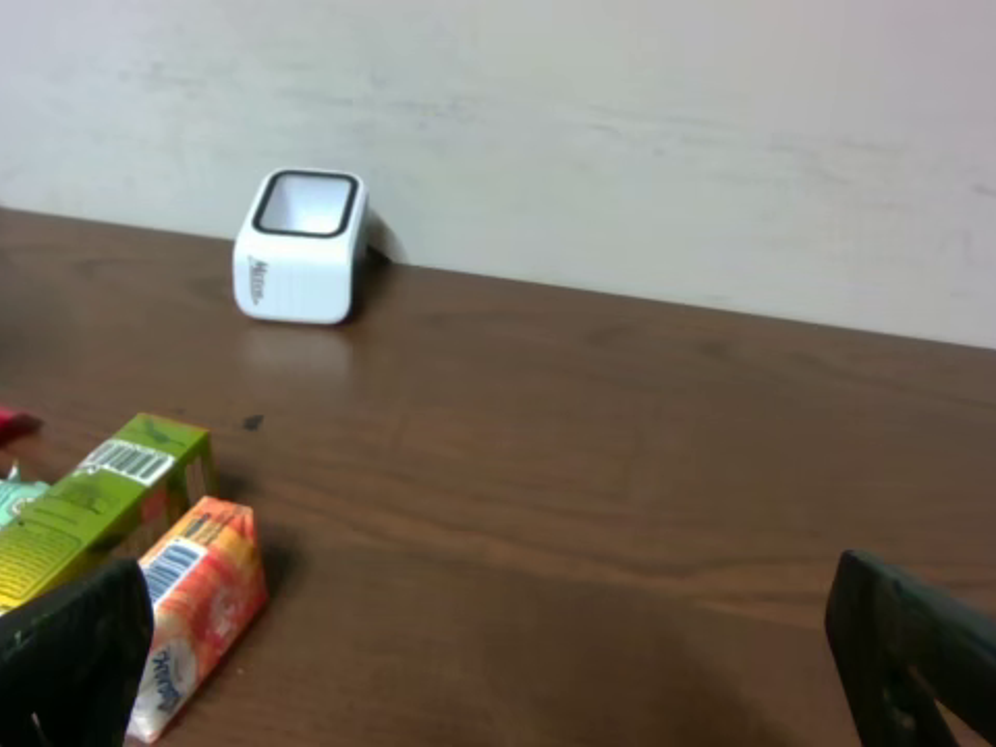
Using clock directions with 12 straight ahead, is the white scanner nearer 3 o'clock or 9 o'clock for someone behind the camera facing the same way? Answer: 9 o'clock
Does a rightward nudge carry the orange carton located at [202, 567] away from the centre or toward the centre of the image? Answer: toward the centre
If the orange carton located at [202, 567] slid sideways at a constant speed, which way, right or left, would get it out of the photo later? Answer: right
